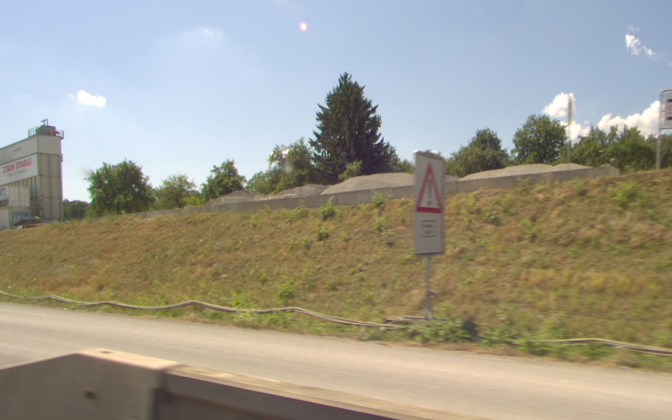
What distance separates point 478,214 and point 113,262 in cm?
1656

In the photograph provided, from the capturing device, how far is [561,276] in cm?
1145

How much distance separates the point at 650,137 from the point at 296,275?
2970 inches

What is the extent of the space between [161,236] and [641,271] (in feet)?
66.6

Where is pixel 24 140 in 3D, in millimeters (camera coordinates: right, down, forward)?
(-46826, -9825, 85618)

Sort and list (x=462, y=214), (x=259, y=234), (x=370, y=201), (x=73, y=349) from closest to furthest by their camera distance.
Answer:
(x=73, y=349) < (x=462, y=214) < (x=370, y=201) < (x=259, y=234)

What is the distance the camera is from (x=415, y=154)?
32.5ft

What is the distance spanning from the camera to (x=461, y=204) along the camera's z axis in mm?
16571

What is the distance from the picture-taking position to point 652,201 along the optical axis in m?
12.7

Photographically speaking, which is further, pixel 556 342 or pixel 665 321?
pixel 665 321

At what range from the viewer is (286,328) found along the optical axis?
1127 cm

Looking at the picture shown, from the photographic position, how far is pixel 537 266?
40.2 ft

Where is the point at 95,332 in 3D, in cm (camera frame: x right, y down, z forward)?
(-469, 234, 1065)

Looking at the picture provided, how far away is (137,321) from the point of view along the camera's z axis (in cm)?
1231

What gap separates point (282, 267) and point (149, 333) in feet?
24.4

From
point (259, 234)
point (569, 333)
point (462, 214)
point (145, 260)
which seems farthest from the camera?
point (145, 260)

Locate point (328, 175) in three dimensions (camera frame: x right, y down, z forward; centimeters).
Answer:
(-101, -506, 8039)

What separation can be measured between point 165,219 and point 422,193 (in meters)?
19.2

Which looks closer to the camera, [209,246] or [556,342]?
[556,342]

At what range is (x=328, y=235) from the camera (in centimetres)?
1843

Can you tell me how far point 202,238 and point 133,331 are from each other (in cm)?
1223

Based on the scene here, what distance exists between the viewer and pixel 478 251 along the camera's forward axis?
45.5ft

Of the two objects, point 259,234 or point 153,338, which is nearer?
point 153,338
